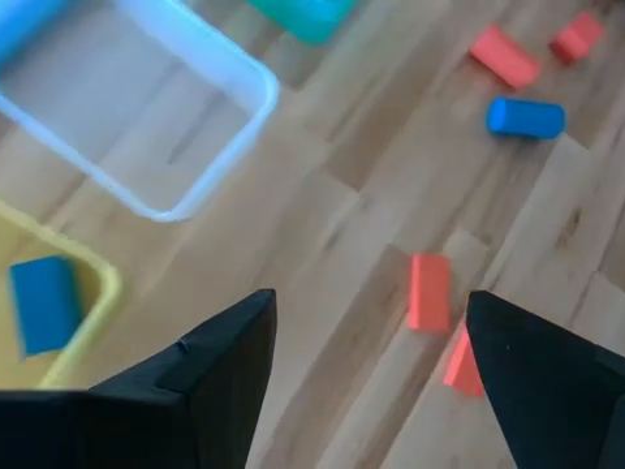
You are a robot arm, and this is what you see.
> Should the TCP slide left or right to align with the yellow bin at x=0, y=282?
left
> Would the yellow bin remain out ahead of the end effector after it moves 40 centimetres forward? Reply YES or NO.
NO
> Is the blue block less than 30 centimetres from the gripper's fingertips? Reply YES or NO.
YES
